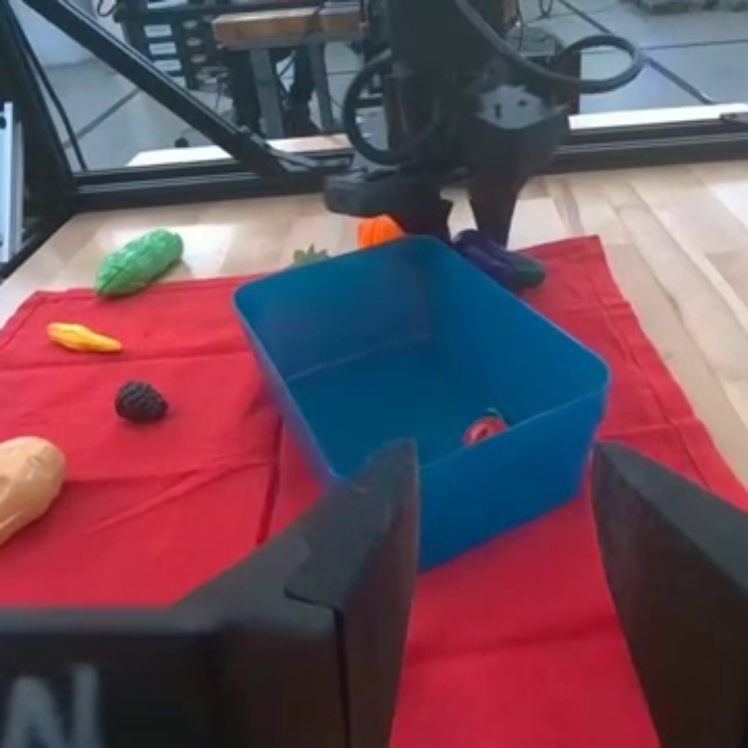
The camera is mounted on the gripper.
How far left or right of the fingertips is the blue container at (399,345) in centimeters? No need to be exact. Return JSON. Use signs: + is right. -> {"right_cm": -4}
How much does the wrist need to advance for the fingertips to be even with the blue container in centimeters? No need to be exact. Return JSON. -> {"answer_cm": 32}
